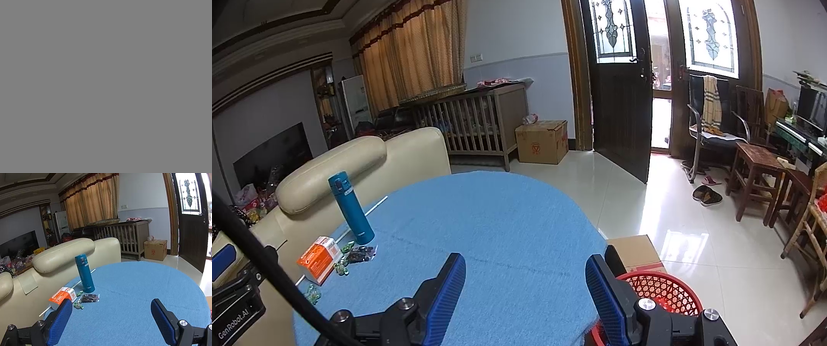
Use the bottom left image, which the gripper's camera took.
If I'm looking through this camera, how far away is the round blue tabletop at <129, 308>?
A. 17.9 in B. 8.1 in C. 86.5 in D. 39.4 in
A
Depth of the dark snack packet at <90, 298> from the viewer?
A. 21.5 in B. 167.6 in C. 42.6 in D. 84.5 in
A
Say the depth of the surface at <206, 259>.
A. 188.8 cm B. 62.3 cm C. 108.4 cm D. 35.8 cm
A
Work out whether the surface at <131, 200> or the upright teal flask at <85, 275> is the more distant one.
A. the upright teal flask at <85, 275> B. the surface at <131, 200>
B
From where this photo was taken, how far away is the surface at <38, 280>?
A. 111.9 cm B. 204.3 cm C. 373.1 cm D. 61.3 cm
D
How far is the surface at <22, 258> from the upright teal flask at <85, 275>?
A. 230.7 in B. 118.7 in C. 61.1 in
B
